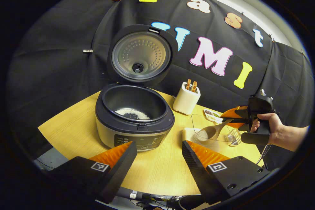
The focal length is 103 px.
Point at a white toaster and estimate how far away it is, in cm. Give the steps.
Pixel: (186, 100)
Opposite edges: (177, 94), (196, 103)
Apparent size = sqrt((196 - 177)^2 + (103 - 94)^2) = 21 px
Actual size ≈ 12.6 cm
Depth = focal length * actual size / apparent size = 103 * 12.6 / 21 = 61.8 cm
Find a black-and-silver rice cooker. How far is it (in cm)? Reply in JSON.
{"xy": [133, 120], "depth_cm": 22.3}
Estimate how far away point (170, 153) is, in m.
0.321
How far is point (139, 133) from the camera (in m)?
0.207
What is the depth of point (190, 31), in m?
0.678
